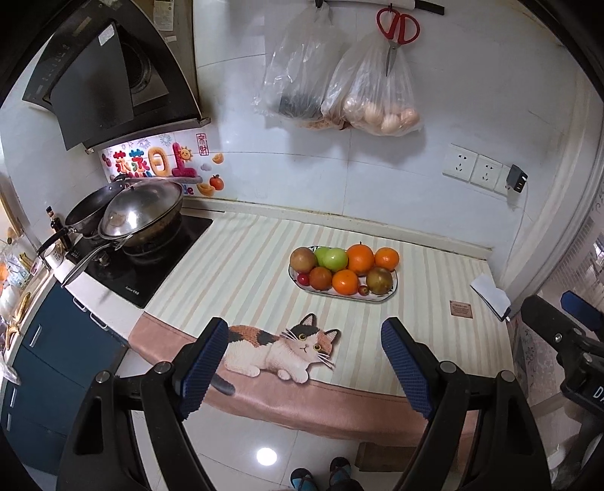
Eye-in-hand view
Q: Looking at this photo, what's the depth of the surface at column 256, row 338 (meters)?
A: about 0.465 m
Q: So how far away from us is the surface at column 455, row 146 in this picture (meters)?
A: about 0.446 m
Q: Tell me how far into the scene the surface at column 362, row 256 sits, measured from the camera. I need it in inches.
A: about 21.1 in
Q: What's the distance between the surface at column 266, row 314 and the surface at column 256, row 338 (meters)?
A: about 0.065 m
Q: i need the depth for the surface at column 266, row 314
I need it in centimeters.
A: about 51.0 cm
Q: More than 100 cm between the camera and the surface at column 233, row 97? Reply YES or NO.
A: NO
